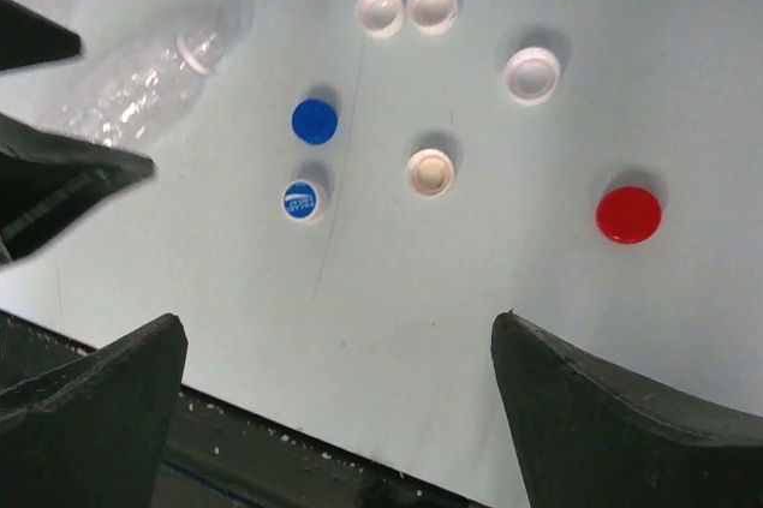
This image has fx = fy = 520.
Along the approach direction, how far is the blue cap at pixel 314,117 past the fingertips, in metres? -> ~0.215 metres
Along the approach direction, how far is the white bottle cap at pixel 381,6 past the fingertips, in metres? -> ~0.260 metres
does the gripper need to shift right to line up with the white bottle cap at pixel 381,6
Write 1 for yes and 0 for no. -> 1
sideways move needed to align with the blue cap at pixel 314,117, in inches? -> left by 0.6 inches
